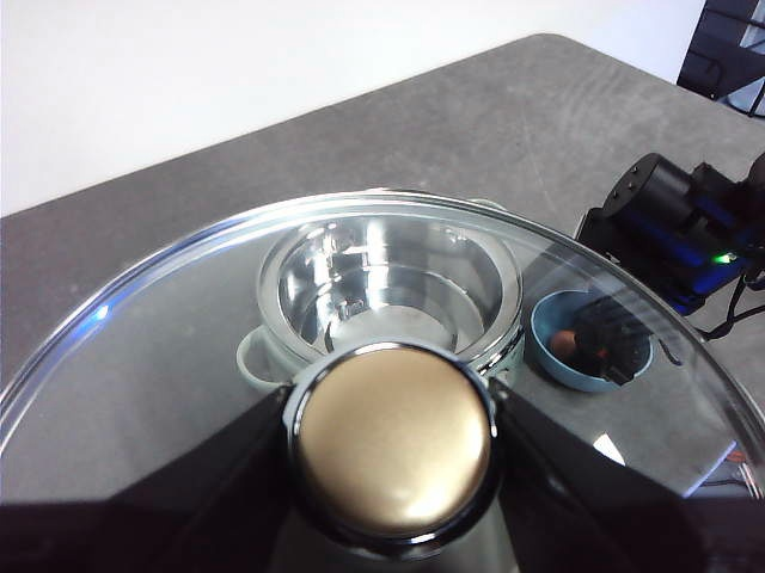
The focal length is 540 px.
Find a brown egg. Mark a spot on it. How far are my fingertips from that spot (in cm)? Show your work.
Where the fingertips would meet: pixel (391, 396), depth ~ 13.3 cm
Brown egg: pixel (562, 340), depth ~ 50.4 cm
Ahead = object depth - fingertip depth = 50.4 - 13.3 = 37.1 cm
Right of the fingertips ~ 15.8 cm
Down from the fingertips ~ 2.3 cm
Straight-line distance = sqrt(ahead**2 + right**2 + down**2) = sqrt(37.1**2 + 15.8**2 + 2.3**2) = 40.4 cm
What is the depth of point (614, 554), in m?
0.070
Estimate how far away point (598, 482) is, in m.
0.083
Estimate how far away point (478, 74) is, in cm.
101.7
